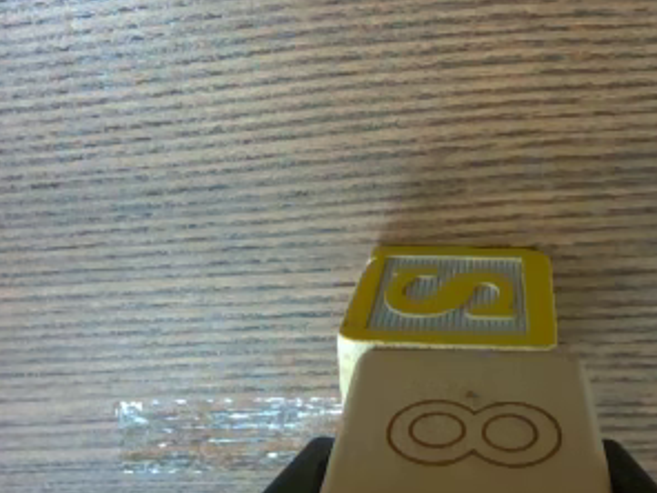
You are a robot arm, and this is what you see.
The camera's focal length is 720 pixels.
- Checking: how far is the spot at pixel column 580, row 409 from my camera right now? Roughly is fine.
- The spot at pixel column 580, row 409 sits about 8 cm away.
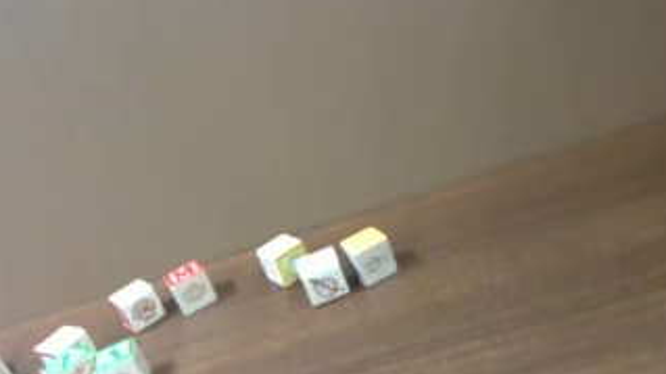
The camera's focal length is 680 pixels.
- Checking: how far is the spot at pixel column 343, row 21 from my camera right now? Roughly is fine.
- The spot at pixel column 343, row 21 sits about 58 cm away.
